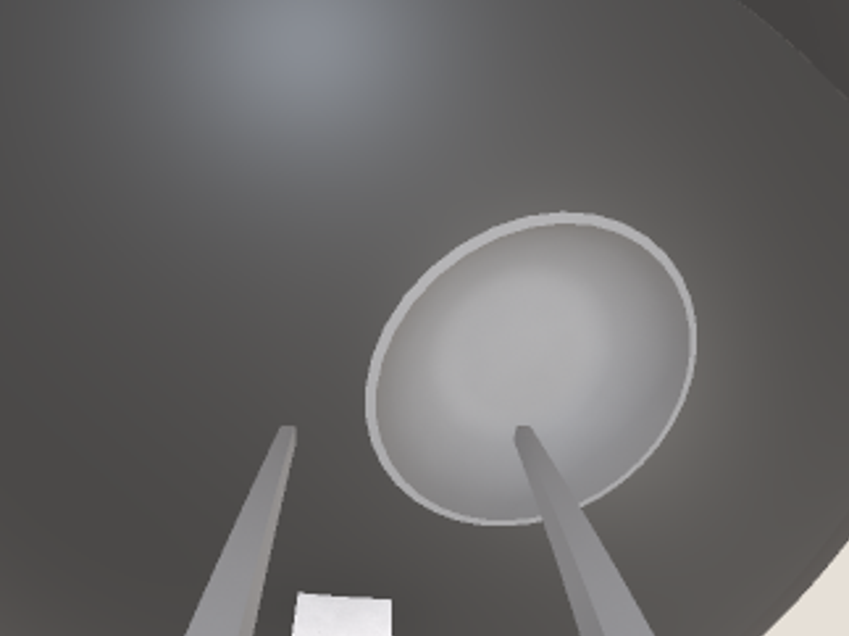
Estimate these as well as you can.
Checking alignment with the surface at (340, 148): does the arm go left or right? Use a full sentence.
To center on the surface at (340, 148), the arm must translate left.
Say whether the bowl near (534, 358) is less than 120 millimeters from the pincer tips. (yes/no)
yes
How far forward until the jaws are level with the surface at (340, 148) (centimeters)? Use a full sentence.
The gripper's remaining advance to be level with the surface at (340, 148) is 3 centimeters.
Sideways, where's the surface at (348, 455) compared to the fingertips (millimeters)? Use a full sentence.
The lateral shift required before the jaws line up with the surface at (348, 455) is 21 millimeters to the left.
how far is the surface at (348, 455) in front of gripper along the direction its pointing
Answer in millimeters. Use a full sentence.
Depth-wise, along the approach, the surface at (348, 455) lies in front of the fingers by 24 millimeters.
